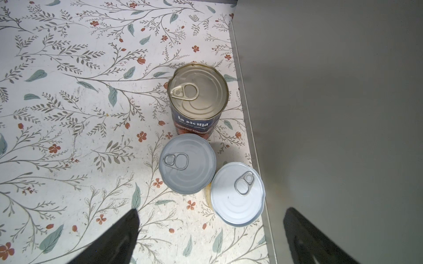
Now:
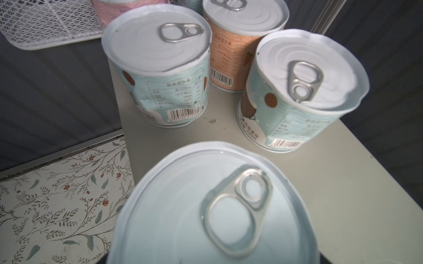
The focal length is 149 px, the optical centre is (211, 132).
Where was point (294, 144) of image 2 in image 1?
out of view
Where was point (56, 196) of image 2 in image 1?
[78, 27]
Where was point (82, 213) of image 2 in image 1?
[109, 60]
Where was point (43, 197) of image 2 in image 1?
[63, 21]
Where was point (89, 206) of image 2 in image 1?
[120, 56]
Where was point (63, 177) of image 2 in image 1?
[93, 11]
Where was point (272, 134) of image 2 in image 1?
out of view
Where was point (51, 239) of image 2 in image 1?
[62, 72]
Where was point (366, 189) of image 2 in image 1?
out of view
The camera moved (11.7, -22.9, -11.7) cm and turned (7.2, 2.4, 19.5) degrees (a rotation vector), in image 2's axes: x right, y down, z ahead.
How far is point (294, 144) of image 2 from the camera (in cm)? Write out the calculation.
Same point in image 1: out of view, so can't triangulate
Depth ≈ 12.5 cm
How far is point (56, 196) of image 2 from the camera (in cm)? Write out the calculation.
Same point in image 1: (78, 27)
Lens distortion: small, but non-square pixels can throw off triangulation
Depth ≈ 42.2 cm
